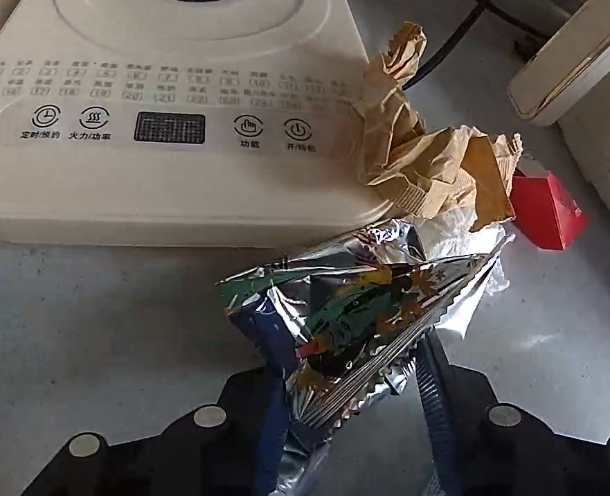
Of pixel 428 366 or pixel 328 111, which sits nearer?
pixel 428 366

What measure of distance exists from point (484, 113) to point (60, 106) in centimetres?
23.0

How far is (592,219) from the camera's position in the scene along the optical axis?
0.23 m

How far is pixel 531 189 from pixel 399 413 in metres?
0.12

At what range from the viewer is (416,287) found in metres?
0.11

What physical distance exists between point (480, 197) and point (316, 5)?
0.426ft

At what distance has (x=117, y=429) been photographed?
109 mm

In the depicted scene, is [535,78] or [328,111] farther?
[535,78]

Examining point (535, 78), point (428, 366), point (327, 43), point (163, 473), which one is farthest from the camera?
point (535, 78)

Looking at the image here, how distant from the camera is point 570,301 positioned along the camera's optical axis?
18.8 centimetres

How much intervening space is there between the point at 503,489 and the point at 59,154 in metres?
0.14

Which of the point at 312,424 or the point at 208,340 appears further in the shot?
the point at 208,340

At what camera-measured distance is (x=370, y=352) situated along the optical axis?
0.10 meters

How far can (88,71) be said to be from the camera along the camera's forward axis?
0.434 ft

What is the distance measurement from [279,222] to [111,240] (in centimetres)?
5.2

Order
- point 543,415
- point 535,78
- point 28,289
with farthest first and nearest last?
1. point 535,78
2. point 543,415
3. point 28,289

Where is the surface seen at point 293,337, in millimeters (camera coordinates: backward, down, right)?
(-103, 22, -3)

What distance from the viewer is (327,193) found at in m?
0.14

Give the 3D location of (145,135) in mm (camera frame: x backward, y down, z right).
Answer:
(-127, -35, -52)

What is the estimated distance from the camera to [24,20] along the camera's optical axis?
0.13 meters

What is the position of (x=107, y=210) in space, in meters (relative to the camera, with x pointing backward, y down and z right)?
(-0.113, -0.010, -0.057)

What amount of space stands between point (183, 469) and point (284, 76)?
0.14 m

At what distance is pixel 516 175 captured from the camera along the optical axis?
18.4 cm
